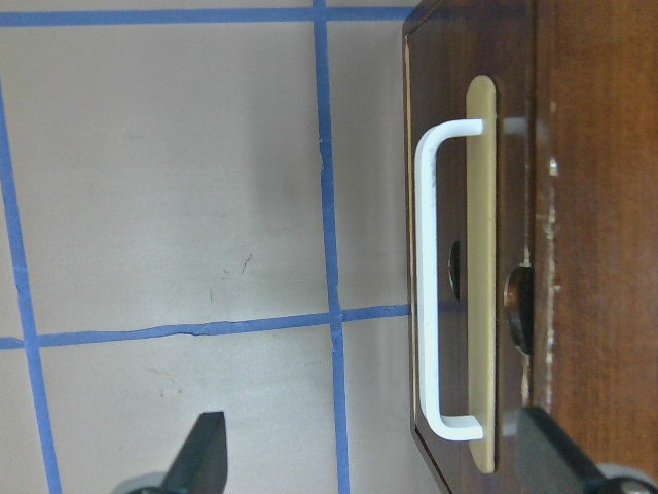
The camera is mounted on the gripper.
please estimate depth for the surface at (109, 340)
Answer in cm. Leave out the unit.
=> 38.2
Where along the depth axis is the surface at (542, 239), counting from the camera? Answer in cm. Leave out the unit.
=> 18.8
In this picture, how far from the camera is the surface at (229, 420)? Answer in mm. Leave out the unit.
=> 405
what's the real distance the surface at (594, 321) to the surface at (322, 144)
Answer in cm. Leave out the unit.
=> 24.5
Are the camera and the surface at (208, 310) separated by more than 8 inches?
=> yes
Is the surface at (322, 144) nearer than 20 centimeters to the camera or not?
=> no
